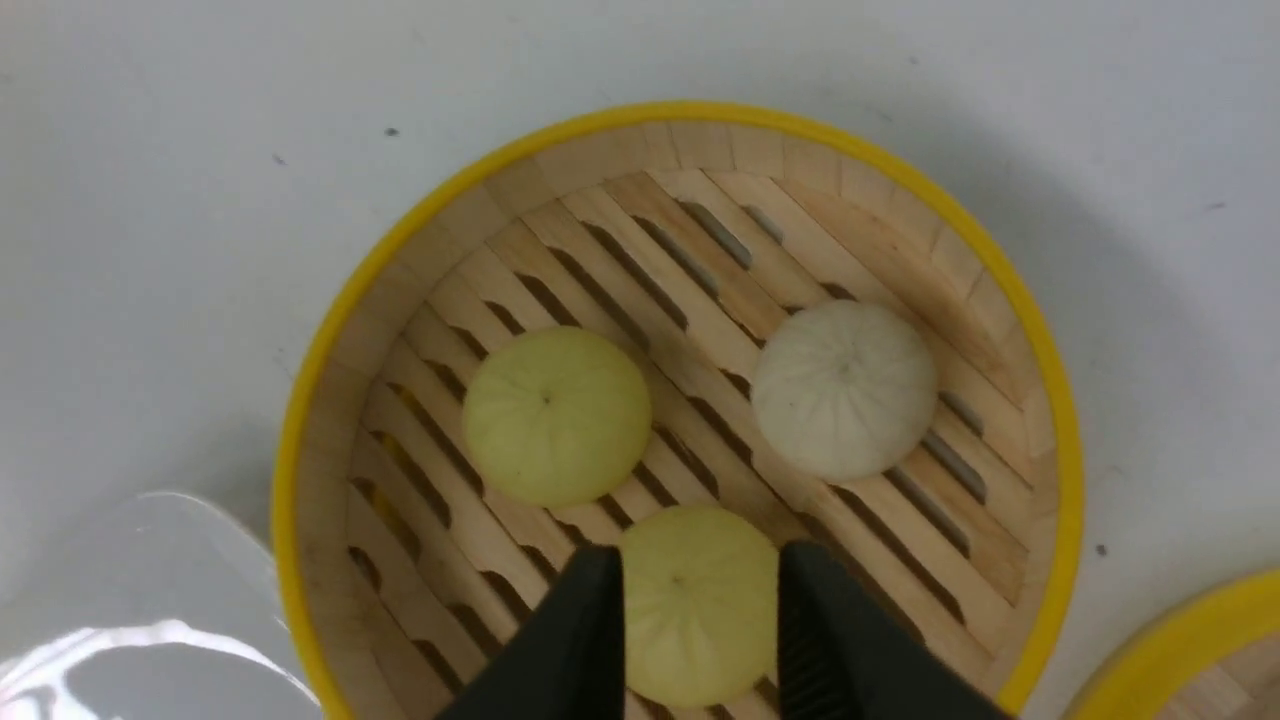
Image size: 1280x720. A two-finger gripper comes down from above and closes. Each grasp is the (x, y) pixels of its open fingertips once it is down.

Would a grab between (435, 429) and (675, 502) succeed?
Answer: Yes

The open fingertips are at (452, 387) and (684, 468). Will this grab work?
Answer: Yes

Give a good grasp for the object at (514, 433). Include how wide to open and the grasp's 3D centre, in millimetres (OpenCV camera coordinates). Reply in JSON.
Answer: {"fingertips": [[488, 520], [644, 329]], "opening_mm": 77, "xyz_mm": [-29, 15, 284]}

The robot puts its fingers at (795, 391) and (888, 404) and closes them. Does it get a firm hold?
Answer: No

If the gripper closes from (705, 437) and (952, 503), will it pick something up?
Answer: No

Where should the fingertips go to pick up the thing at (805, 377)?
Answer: [[722, 371], [967, 425]]

